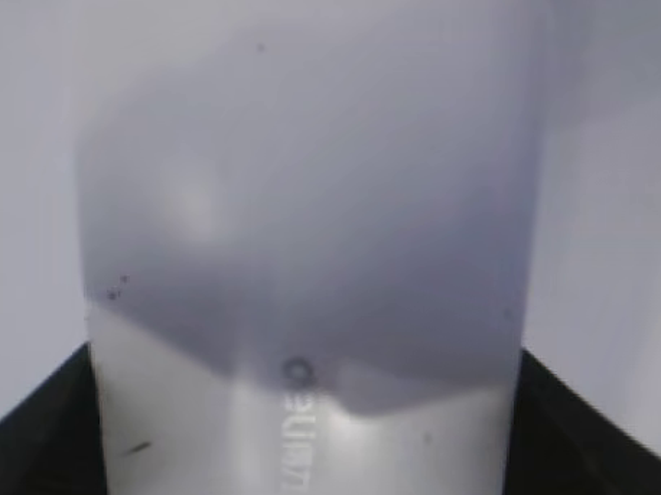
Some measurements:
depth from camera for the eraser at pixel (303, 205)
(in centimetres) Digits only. 9.1
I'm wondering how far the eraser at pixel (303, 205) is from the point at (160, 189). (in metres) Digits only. 0.019
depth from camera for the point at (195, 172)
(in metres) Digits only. 0.090
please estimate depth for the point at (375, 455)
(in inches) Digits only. 4.1
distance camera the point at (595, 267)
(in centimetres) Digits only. 23.8
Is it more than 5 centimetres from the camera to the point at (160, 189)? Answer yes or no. yes
